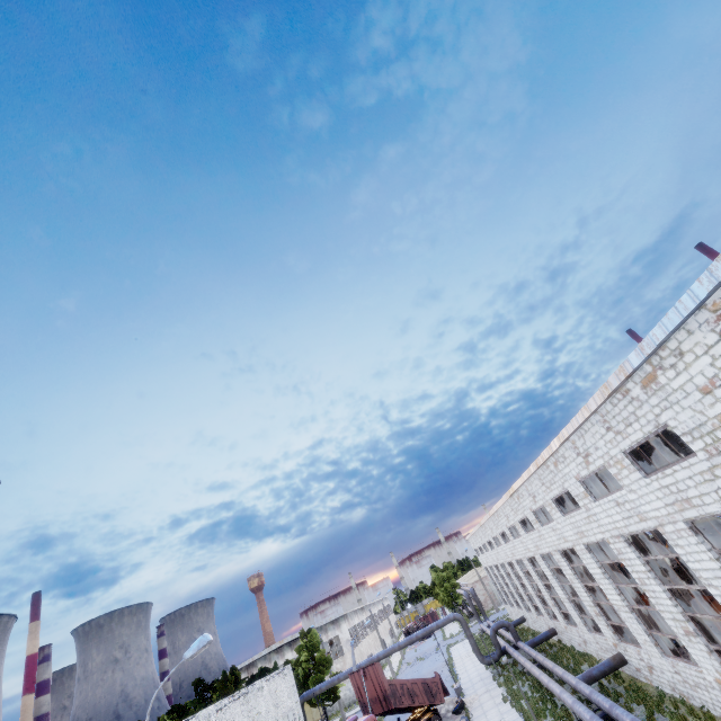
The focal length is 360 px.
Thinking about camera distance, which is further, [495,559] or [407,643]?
[495,559]

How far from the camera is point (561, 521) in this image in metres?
20.6

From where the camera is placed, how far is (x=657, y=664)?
17.3m

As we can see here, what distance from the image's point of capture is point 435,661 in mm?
49125

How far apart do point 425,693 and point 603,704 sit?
14437 millimetres

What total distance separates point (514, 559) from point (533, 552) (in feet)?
25.6

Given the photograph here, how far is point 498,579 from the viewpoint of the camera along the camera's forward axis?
161ft

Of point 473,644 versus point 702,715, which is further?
point 473,644

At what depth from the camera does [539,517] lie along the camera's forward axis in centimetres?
2416

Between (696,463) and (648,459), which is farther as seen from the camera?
(648,459)

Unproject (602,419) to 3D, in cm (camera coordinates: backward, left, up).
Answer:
(-1331, -892, -218)

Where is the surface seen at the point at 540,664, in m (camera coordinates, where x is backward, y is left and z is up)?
(-27.73, -13.82, -23.36)

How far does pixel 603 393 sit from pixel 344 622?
57490mm

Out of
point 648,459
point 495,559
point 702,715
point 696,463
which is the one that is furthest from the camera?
point 495,559

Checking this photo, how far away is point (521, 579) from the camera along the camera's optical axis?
37.8 metres

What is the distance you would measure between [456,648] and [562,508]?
43.9 metres

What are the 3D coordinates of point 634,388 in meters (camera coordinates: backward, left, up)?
(-11.18, -8.51, -0.86)

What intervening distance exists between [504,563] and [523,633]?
23.3ft

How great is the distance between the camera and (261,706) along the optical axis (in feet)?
88.0

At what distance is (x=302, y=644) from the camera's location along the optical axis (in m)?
39.5

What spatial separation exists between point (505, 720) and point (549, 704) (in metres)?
3.23

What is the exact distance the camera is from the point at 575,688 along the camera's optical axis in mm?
20000

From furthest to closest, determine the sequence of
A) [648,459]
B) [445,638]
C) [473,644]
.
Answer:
1. [445,638]
2. [648,459]
3. [473,644]
